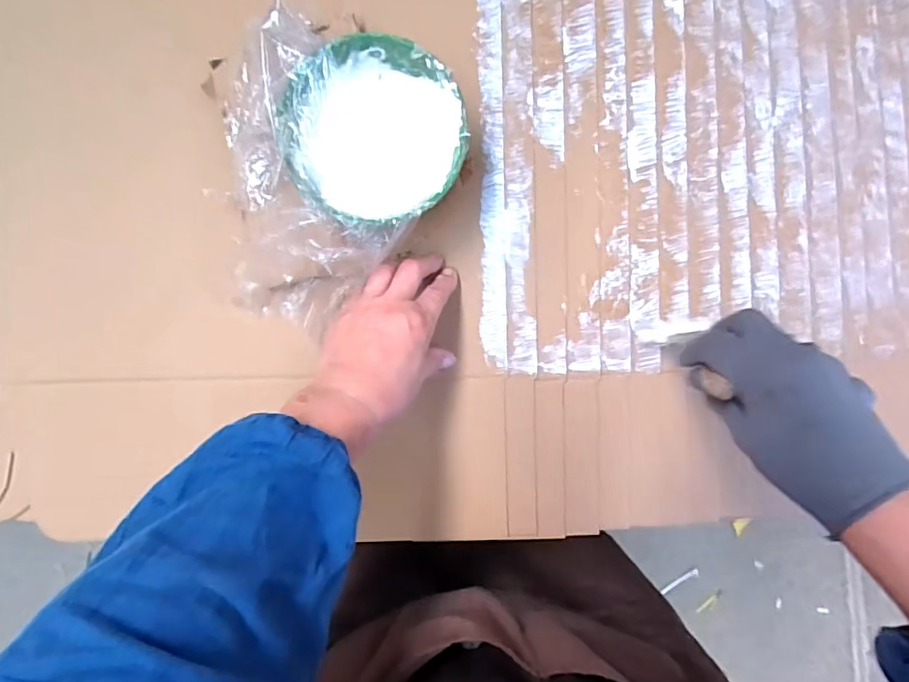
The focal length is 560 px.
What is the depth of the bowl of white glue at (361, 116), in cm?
42.1
